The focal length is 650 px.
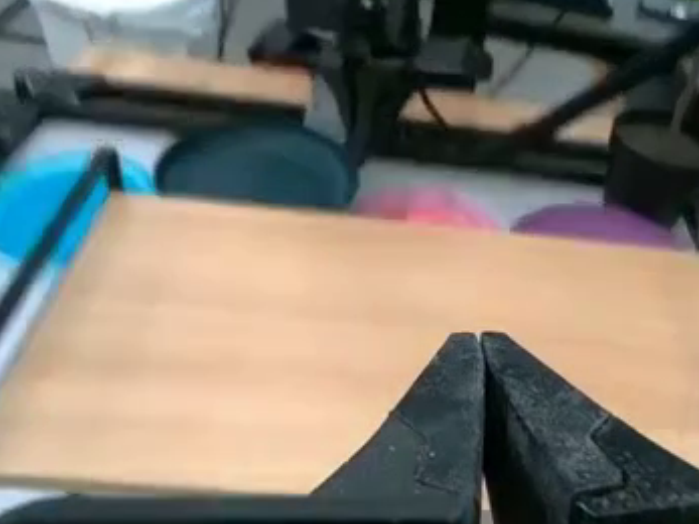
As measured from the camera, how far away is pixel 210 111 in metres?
0.765

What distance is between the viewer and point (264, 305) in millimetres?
378

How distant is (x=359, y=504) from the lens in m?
0.036

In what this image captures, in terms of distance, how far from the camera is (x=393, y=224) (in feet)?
1.441

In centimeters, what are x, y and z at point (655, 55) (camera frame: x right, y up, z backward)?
(33.6, 22.7, -67.8)

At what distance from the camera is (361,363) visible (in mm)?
352

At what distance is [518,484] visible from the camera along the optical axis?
7.6 centimetres

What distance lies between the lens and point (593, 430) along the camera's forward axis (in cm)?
6.7

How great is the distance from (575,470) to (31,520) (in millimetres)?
45

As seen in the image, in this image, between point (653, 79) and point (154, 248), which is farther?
point (653, 79)

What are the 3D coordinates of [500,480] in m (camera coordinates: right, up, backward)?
(0.020, -0.028, -0.083)

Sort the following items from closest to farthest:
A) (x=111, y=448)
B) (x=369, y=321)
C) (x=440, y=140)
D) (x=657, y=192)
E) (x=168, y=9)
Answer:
(x=111, y=448)
(x=369, y=321)
(x=657, y=192)
(x=440, y=140)
(x=168, y=9)

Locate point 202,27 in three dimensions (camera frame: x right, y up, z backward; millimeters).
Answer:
(-335, 543, -1538)

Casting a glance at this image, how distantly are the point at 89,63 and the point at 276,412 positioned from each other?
663 millimetres

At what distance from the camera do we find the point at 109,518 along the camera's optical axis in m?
0.037

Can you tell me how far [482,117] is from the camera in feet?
2.601

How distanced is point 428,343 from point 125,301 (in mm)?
169

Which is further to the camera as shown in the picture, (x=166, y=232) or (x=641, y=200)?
(x=641, y=200)

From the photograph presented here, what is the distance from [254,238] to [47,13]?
1407 millimetres

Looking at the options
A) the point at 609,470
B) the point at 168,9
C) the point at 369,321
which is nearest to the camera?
the point at 609,470

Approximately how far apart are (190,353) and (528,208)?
0.449 metres

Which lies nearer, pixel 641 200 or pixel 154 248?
pixel 154 248

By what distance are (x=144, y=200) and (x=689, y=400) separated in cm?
35.5
